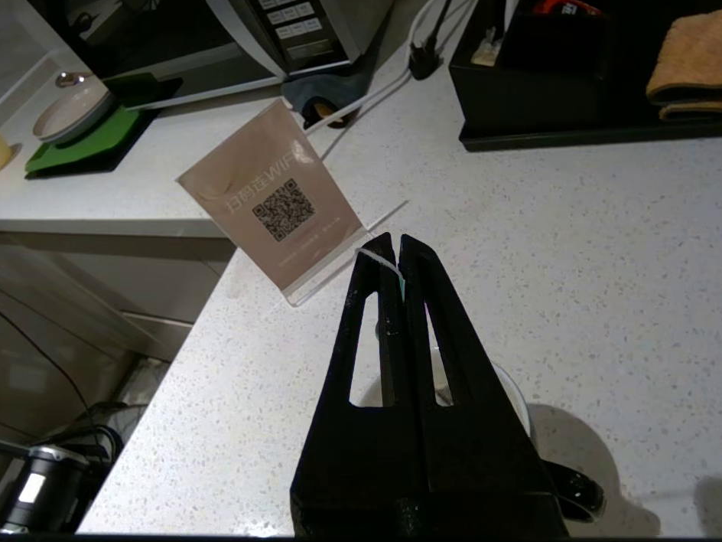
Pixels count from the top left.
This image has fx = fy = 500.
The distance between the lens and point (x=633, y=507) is 26.8 cm.
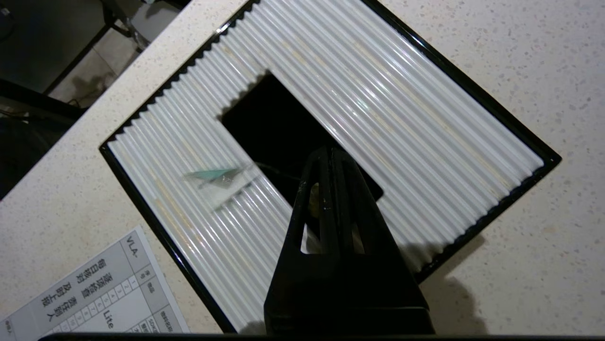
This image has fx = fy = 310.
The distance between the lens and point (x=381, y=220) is 9.0 cm.
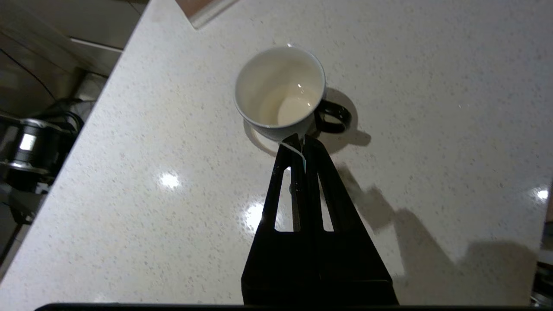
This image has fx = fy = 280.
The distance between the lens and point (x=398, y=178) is 31.5 cm.
